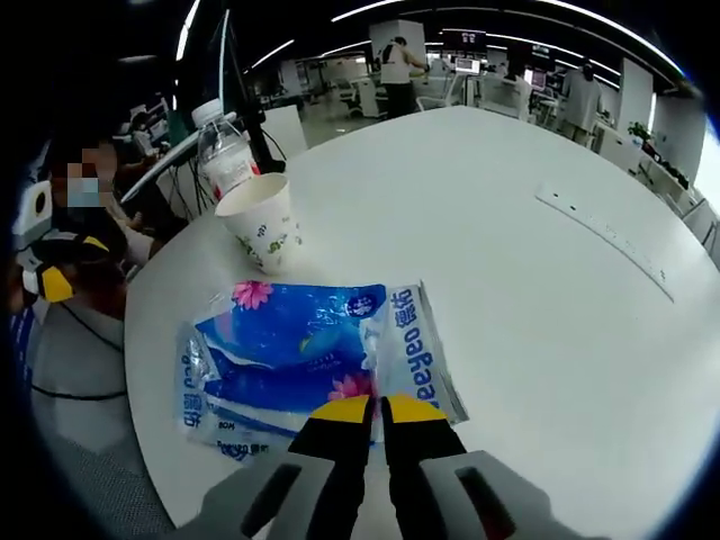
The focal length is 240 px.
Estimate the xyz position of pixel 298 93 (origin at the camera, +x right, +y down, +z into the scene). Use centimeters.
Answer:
(-147.4, -380.4, 351.1)

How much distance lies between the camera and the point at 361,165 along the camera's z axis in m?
0.356

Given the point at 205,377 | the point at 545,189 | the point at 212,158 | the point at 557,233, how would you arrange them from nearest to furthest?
the point at 205,377 → the point at 212,158 → the point at 557,233 → the point at 545,189

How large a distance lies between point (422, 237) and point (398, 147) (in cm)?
26.7

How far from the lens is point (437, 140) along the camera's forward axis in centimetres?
41.2

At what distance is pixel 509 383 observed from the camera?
0.132 meters

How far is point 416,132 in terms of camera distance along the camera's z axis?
45.5 centimetres

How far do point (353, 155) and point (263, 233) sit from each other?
0.293 meters

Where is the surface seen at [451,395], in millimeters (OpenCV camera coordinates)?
(43, 61, 112)

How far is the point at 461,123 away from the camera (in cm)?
50.2

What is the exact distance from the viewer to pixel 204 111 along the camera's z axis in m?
0.136

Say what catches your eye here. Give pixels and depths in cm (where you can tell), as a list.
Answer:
- tissue pack (309, 360): 14.2 cm
- white table (540, 315): 15.8 cm
- paper cup (260, 222): 16.9 cm
- water bottle (225, 152)

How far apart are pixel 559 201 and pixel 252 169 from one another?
15.63 inches

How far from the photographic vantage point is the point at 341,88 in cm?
320.1

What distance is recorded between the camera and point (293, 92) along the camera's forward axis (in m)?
3.444

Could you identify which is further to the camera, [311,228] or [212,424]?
[311,228]

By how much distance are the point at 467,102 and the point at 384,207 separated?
3247 mm

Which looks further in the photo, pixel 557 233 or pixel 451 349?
pixel 557 233
